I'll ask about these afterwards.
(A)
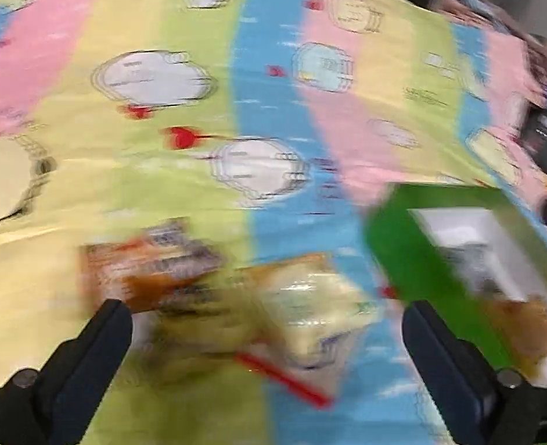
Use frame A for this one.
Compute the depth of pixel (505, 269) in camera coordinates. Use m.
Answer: 0.372 meters
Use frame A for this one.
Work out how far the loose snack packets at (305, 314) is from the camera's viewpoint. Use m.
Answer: 0.225 meters
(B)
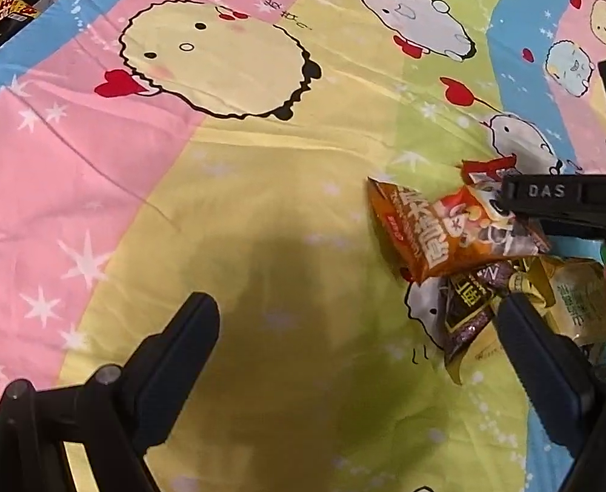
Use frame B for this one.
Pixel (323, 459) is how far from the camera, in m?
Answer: 0.141 meters
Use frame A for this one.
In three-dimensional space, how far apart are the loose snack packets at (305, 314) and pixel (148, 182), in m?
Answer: 0.184 meters
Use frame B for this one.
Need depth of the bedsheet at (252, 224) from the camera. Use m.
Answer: 0.187 meters
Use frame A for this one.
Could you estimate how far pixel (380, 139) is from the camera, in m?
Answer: 0.502 meters
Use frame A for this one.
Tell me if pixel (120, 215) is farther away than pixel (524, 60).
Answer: nope
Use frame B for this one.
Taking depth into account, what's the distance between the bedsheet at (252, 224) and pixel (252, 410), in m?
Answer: 0.090 meters
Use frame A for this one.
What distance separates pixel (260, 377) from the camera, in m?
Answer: 0.219 meters
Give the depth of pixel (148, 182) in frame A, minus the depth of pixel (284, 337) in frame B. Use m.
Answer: 0.141 meters
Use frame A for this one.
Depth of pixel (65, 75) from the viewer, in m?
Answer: 0.381 meters
